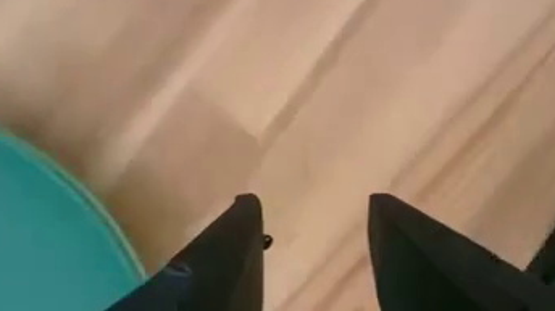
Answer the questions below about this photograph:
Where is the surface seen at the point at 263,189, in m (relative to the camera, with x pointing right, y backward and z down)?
(-0.007, -0.252, 0.016)

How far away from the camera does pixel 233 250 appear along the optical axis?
0.079 metres

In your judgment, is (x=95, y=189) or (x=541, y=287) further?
(x=95, y=189)

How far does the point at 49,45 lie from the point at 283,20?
0.114m

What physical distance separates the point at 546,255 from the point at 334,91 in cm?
12.9

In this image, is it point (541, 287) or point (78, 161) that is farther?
point (78, 161)

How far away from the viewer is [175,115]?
0.250 meters

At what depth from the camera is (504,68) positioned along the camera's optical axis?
249 millimetres

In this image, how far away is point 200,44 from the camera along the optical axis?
0.248m

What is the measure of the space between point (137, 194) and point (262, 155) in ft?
0.206

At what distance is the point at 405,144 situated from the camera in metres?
0.251

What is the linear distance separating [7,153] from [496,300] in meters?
0.206

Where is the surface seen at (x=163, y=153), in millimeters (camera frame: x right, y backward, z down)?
(-55, -251, -1)

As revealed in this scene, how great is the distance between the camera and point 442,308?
0.242ft

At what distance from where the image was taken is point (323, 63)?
0.249m

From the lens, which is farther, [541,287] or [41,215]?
[41,215]

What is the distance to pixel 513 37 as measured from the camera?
0.813ft

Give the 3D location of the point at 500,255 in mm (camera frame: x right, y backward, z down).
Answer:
(107, -255, 48)

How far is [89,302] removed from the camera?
0.747 feet

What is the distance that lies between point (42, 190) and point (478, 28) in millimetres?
211

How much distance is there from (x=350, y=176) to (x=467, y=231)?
2.42 inches
